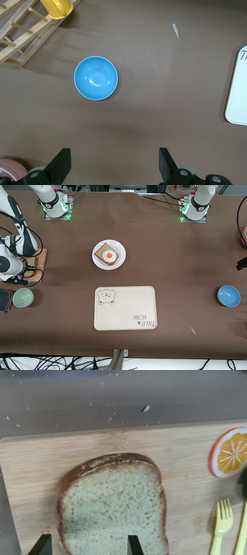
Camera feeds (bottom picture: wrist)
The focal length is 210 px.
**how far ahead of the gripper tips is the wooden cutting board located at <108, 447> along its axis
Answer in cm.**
3 cm

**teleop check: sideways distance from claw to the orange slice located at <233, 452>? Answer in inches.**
right: 6 in

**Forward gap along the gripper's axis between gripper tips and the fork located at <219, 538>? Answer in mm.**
109 mm

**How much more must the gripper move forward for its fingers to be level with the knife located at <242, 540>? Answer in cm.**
13 cm

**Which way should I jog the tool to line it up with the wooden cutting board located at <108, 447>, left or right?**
right

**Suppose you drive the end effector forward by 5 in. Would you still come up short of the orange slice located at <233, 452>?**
no

